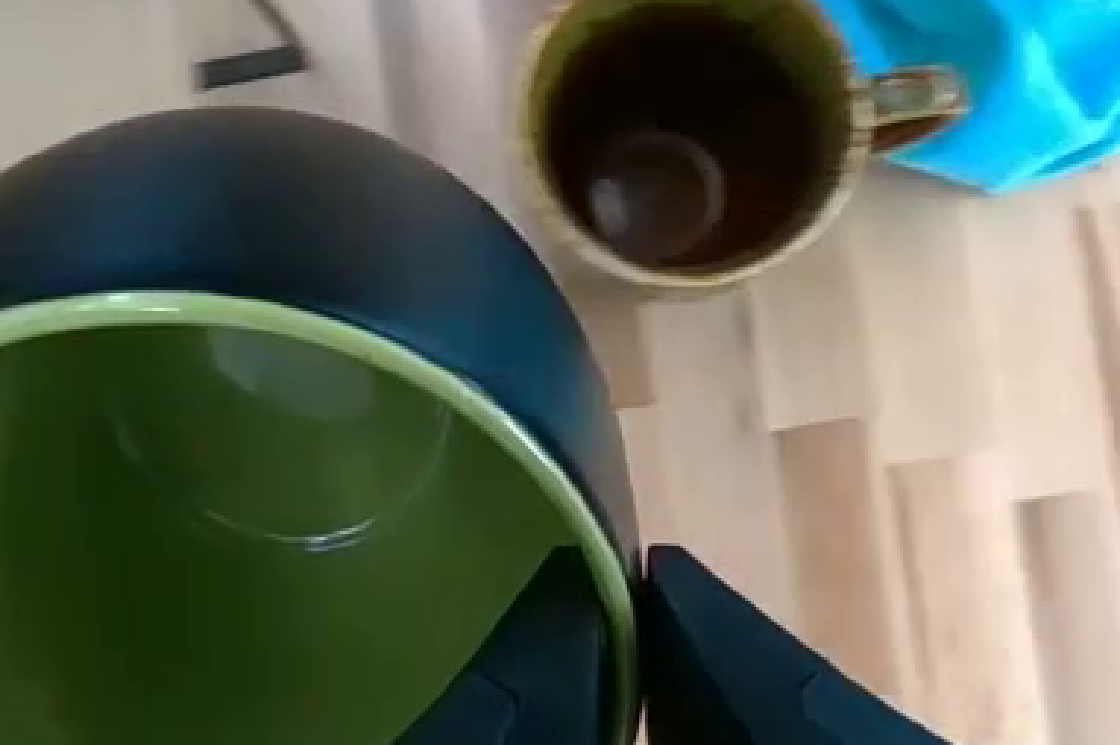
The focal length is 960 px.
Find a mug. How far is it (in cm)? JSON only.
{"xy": [702, 127], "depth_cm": 36.8}
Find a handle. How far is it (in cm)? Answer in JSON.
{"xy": [916, 92], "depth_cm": 29.2}
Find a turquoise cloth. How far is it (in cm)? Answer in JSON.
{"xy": [1118, 10], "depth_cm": 35.1}
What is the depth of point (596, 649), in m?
0.080
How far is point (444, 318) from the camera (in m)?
0.090
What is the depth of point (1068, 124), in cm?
35.1
